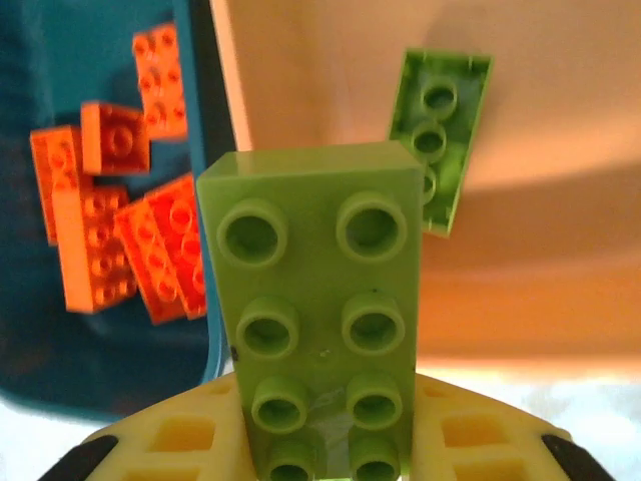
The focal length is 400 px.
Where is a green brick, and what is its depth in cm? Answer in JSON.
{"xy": [312, 229], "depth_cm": 5.9}
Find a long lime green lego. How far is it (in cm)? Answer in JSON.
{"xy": [444, 84], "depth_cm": 14.3}
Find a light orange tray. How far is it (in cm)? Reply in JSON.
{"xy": [533, 283], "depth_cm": 15.9}
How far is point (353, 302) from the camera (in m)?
0.062
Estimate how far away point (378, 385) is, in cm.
6.6
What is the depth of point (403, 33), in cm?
16.4
